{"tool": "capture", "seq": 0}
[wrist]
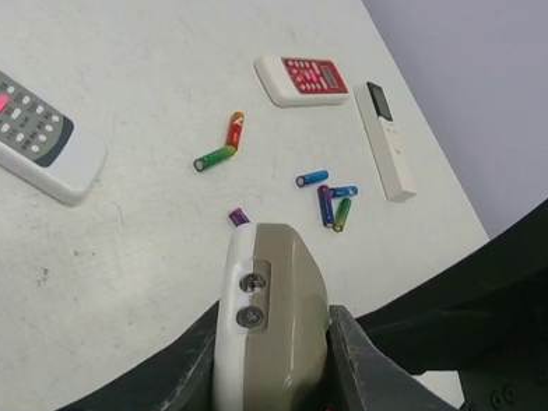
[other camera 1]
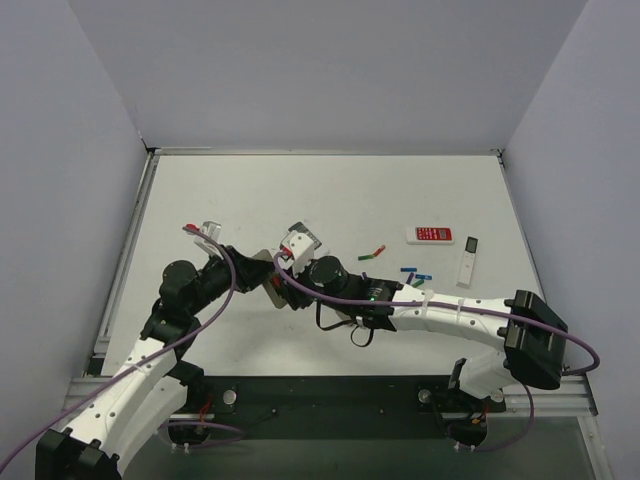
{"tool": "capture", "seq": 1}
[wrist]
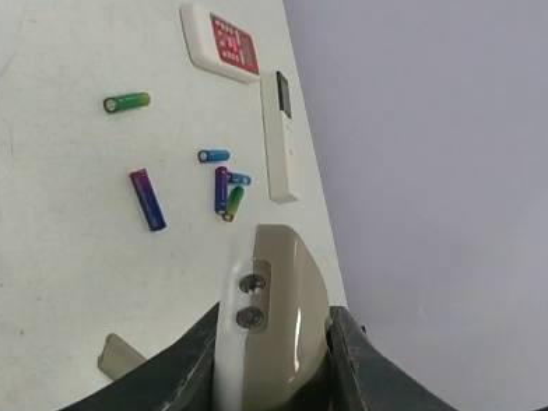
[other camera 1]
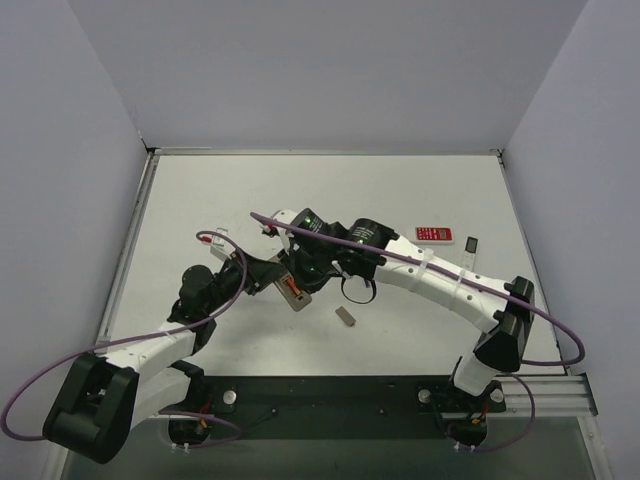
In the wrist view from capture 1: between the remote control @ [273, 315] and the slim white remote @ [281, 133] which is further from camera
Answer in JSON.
{"estimate": "slim white remote"}
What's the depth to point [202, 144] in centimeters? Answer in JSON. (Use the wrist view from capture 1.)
{"estimate_cm": 48.2}
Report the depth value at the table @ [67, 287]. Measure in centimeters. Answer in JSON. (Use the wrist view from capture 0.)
{"estimate_cm": 32.7}
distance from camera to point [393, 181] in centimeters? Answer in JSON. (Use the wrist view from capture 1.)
{"estimate_cm": 80.1}
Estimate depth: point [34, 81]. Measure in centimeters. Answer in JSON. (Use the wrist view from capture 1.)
{"estimate_cm": 31.1}
